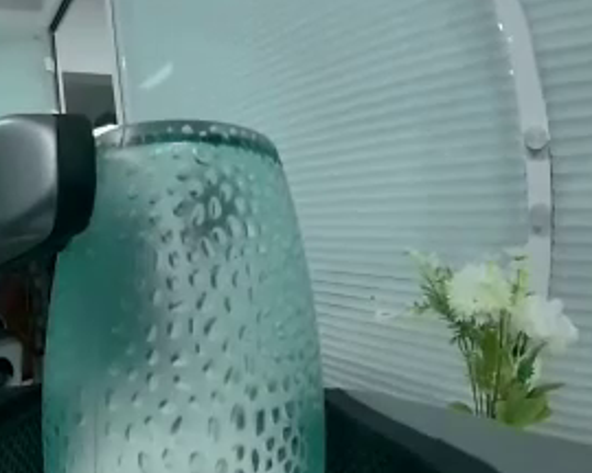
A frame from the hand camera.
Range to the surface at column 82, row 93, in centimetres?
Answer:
about 162.2 cm
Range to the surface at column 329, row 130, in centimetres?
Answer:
about 59.9 cm
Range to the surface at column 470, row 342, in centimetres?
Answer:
about 34.7 cm
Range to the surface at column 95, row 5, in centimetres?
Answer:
about 125.2 cm
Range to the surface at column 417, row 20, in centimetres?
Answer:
about 47.1 cm
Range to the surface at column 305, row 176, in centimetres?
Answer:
about 64.7 cm
